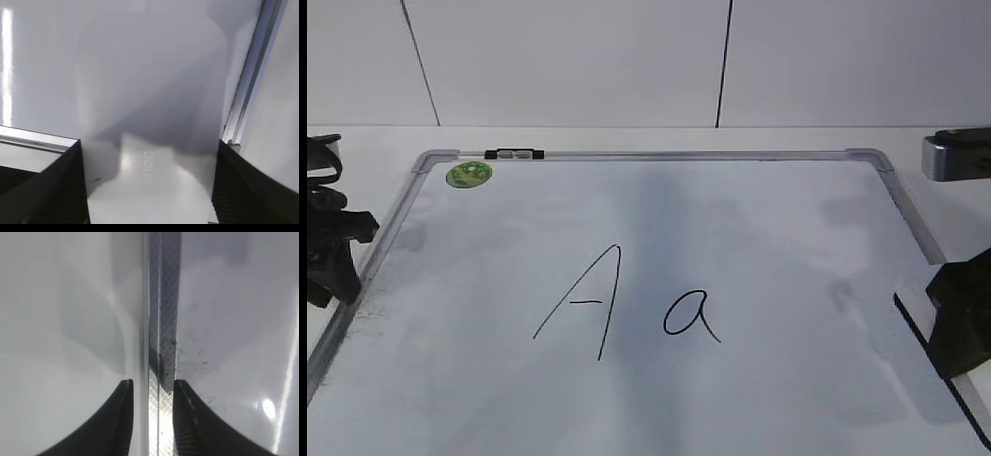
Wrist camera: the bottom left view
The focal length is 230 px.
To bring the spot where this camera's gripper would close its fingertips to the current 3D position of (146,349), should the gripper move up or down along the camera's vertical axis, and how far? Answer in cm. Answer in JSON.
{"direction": "up", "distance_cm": 2.4}

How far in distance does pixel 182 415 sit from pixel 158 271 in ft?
0.221

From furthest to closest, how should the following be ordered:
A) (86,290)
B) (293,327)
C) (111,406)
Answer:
(293,327) → (86,290) → (111,406)

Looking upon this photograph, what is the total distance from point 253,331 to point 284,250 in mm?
44

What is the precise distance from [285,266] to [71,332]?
0.116 meters

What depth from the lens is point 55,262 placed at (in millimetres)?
106

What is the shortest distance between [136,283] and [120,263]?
1.2 cm

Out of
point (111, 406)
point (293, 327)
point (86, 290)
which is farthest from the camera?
point (293, 327)

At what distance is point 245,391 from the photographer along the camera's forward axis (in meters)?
0.139

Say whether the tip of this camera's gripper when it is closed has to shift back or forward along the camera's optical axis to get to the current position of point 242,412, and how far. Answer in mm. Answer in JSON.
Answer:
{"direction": "forward", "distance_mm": 23}

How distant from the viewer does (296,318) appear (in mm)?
131

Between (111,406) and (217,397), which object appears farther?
(217,397)

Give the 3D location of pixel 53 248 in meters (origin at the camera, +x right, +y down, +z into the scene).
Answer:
(-0.043, -0.040, 0.104)

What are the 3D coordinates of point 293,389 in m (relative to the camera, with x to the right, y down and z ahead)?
(0.089, 0.033, 0.144)

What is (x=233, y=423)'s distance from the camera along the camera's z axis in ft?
0.475

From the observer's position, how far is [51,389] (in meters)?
0.123

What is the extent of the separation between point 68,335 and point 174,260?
2.54 inches

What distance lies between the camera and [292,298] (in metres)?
0.127

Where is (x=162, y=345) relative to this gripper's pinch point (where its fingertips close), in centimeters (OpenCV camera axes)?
(0.5, -2.7, 0.2)

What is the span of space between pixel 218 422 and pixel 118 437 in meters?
0.034

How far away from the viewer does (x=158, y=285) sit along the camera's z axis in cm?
11.4

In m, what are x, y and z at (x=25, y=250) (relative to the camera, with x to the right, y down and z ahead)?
(-0.055, -0.038, 0.103)

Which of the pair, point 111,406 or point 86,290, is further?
point 86,290

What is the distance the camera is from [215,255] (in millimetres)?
114

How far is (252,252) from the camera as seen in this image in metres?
0.117

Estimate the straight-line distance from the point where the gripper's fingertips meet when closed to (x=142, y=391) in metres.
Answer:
0.012
